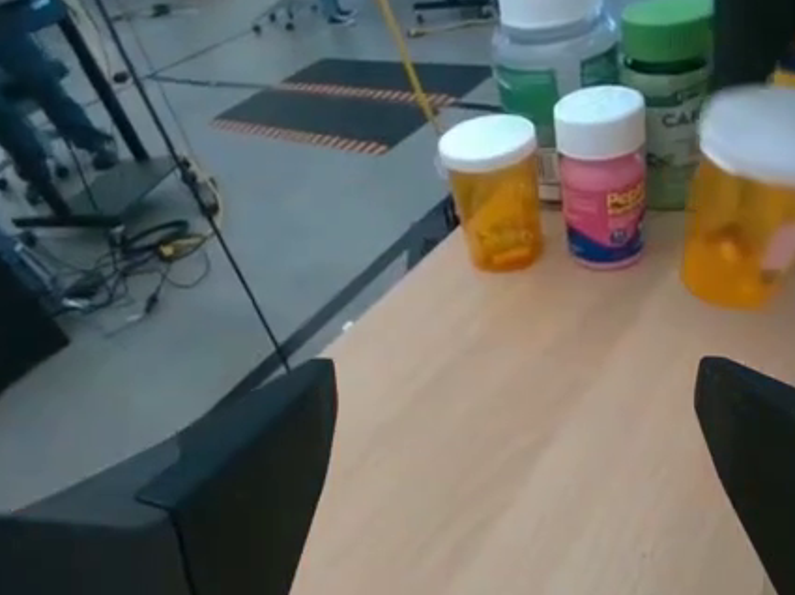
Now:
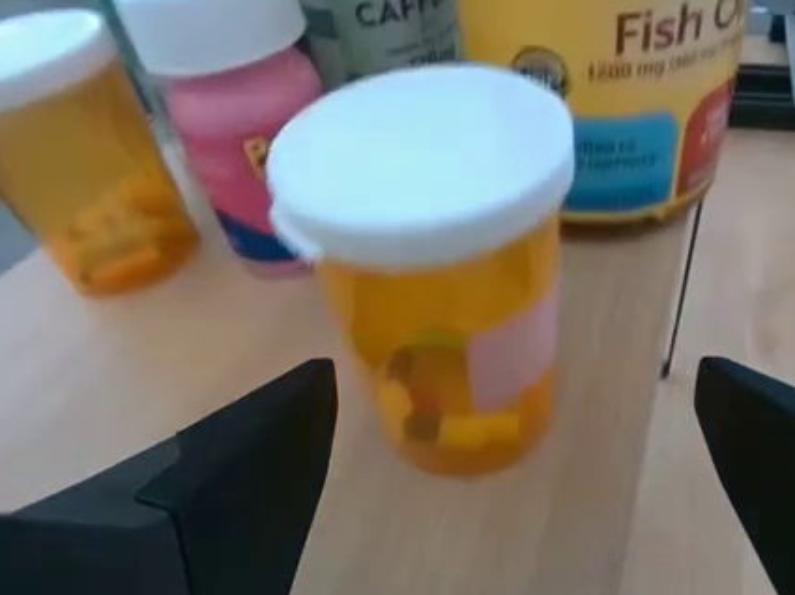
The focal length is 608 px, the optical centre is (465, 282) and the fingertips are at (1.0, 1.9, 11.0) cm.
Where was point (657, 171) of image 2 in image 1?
out of view
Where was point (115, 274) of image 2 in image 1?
[503, 260]
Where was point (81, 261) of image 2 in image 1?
[485, 251]
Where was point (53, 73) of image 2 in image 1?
[515, 155]
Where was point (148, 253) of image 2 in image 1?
[525, 250]
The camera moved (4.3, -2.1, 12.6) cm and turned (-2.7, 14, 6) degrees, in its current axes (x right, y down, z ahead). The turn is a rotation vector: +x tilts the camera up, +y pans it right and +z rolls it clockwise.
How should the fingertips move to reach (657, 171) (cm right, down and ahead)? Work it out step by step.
Same point in image 1: out of view, so can't triangulate
Estimated depth ~ 15.0 cm
Right of the camera = (x - centre x) * depth / focal length = (657 - 465) * 15.0 / 608 = 4.7 cm
Down from the camera = (y - centre y) * depth / focal length = (171 - 282) * 15.0 / 608 = -2.7 cm
From the fingertips = (right, down, depth) - fingertips = (4.7, -2.7, 15.0) - (1.0, 1.9, 11.0) = (3.7, -4.6, 4.0) cm
Is that point where the fingertips would close? no
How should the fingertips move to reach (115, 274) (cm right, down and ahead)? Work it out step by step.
Same point in image 1: (503, 260)
Lens distortion: small
Without the rotation = (503, 260) rotated by (2.7, -14, -6) degrees = (349, 235)
Parallax in x = 349 - 115 = 234 px
Pixels from centre = 349 - 465 = -116 px
Depth = (focal length * move right - pixels from centre * move ahead) / parallax = (608 * 4.3 - (-116) * 12.6) / 234 = (2614.4 - (-1461.6)) / 234 = 4076 / 234 = 17.4 cm
Right of the camera = (x - centre x) * depth / focal length = (115 - 465) * 17.4 / 608 = -10.0 cm
Down from the camera = (y - centre y) * depth / focal length = (274 - 282) * 17.4 / 608 = -0.2 cm
From the fingertips = (right, down, depth) - fingertips = (-10.0, -0.2, 17.4) - (1.0, 1.9, 11.0) = (-11.0, -2.1, 6.4) cm
Is that point where the fingertips would close? no
